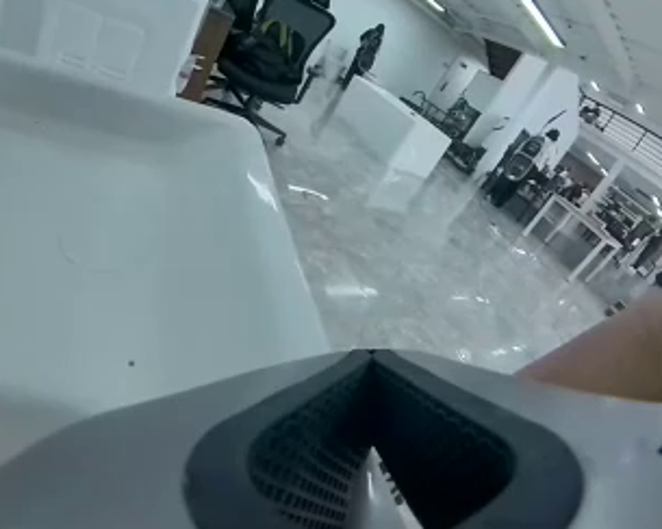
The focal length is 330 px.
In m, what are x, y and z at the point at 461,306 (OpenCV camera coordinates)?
(0.865, 0.306, 2.136)

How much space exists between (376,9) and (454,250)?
4.176 metres

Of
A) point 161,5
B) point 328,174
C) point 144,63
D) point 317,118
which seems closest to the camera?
point 161,5

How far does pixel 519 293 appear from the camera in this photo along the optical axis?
271.4cm

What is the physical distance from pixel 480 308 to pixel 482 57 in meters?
4.672

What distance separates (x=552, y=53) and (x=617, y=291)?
4.031m

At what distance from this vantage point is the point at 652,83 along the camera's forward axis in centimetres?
298.6

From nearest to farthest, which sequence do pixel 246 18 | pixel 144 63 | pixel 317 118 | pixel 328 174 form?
pixel 144 63 < pixel 246 18 < pixel 328 174 < pixel 317 118

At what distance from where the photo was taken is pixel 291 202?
6.647 ft

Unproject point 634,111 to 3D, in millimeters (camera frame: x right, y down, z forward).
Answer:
(4965, -2291, 3648)

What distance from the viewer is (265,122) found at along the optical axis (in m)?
2.219

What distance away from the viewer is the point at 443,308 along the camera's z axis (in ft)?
6.636

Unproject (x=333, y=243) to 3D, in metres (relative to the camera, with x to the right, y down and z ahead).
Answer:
(0.012, -0.119, 1.945)

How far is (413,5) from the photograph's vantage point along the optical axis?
162.33 inches

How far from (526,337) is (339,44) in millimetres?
4764

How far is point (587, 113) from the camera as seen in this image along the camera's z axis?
4.213m

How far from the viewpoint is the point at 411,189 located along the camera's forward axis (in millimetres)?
3257

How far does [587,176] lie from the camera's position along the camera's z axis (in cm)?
440.2

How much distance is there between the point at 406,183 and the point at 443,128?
2127 millimetres

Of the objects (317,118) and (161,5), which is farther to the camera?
(317,118)

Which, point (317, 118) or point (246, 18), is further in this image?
point (317, 118)

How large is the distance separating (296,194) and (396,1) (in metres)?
4.381

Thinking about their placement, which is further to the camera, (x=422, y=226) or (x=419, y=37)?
(x=419, y=37)
